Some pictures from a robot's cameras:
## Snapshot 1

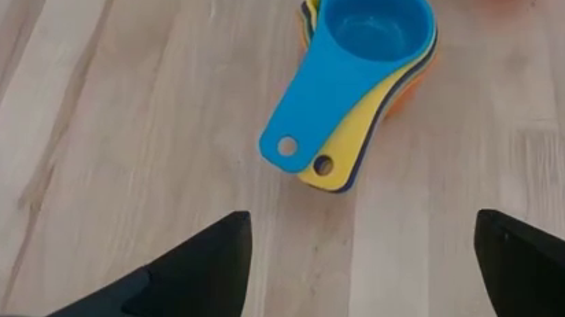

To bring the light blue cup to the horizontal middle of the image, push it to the left.
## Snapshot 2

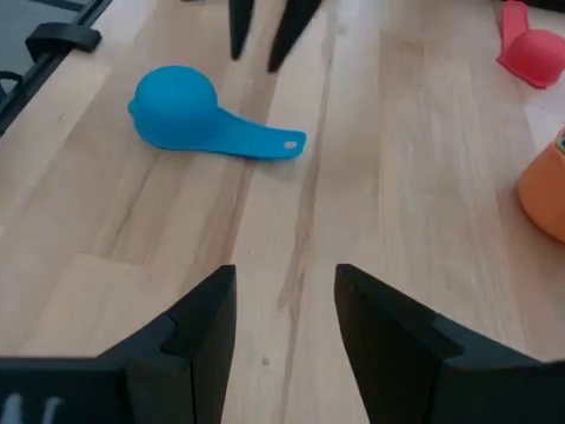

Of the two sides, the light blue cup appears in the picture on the left.
